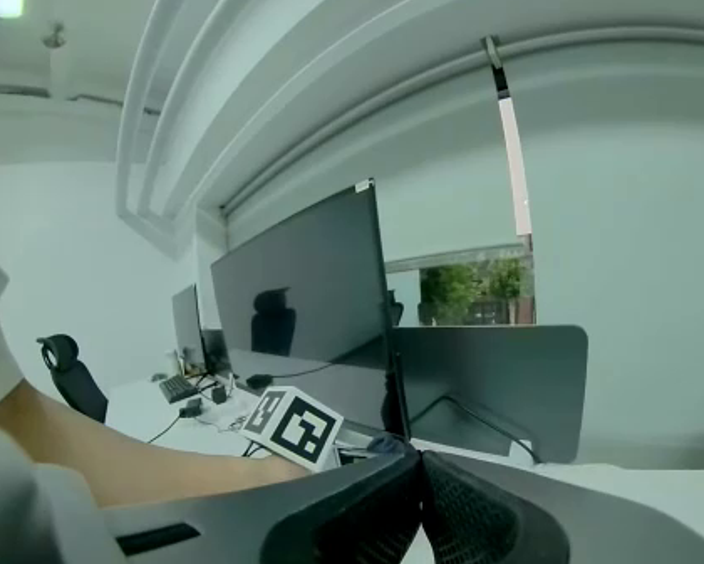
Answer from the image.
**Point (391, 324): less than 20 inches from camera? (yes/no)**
yes

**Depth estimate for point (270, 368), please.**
22.4 inches

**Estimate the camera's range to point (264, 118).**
40.1 inches

